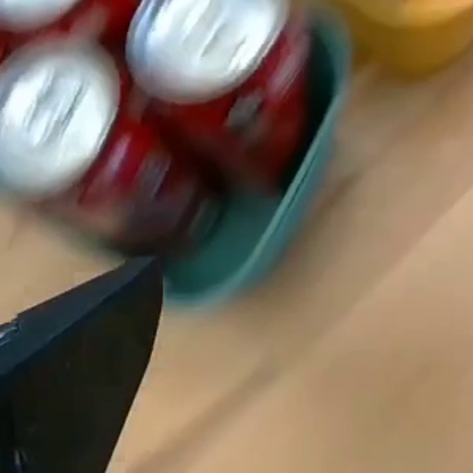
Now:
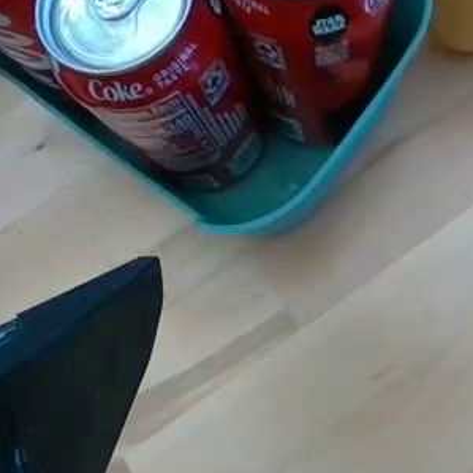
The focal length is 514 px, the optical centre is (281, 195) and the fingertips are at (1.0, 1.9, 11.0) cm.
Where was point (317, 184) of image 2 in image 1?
[270, 237]
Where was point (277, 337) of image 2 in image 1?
[262, 388]
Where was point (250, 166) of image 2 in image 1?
[213, 226]
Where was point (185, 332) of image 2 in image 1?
[173, 399]
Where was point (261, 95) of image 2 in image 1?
[208, 163]
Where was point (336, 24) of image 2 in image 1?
[250, 108]
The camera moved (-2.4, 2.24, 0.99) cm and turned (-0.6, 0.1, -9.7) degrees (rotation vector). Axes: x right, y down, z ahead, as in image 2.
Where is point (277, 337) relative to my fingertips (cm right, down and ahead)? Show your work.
Match in image 1: (262, 388)
Lens distortion: small
Without the rotation = (262, 388) rotated by (0.6, -0.1, 9.7) degrees = (230, 376)
Shift in x = 230 - 277 = -47 px
Pixels from centre = 230 - 281 = -51 px
Depth = (focal length * move right - pixels from centre * move ahead) / shift = (514 * (-2.4) - (-51) * 0.99) / (-47) = (-1233.6 - (-50.49)) / (-47) = -1183.11 / (-47) = 25.2 cm
Right of the camera = (x - centre x) * depth / focal length = (277 - 281) * 25.2 / 514 = -0.2 cm
Down from the camera = (y - centre y) * depth / focal length = (337 - 195) * 25.2 / 514 = 7.0 cm
Offset = (right, down, depth) - fingertips = (-0.2, 7.0, 25.2) - (1.0, 1.9, 11.0) = (-1.2, 5.1, 14.2) cm
Between the fingers? no
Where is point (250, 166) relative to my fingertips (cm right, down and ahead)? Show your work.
Match in image 1: (213, 226)
Lens distortion: small
Without the rotation = (213, 226) rotated by (0.6, -0.1, 9.7) degrees = (208, 209)
Shift in y = 209 - 166 = 43 px
Pixels from centre = 209 - 195 = 14 px
Depth = (focal length * move down - pixels from centre * move ahead) / shift = (514 * 2.24 - 14 * 0.99) / 43 = (1151.36 - 13.86) / 43 = 1137.5 / 43 = 26.5 cm
Right of the camera = (x - centre x) * depth / focal length = (250 - 281) * 26.5 / 514 = -1.6 cm
Down from the camera = (y - centre y) * depth / focal length = (166 - 195) * 26.5 / 514 = -1.5 cm
Offset = (right, down, depth) - fingertips = (-1.6, -1.5, 26.5) - (1.0, 1.9, 11.0) = (-2.6, -3.4, 15.5) cm
Between the fingers? no
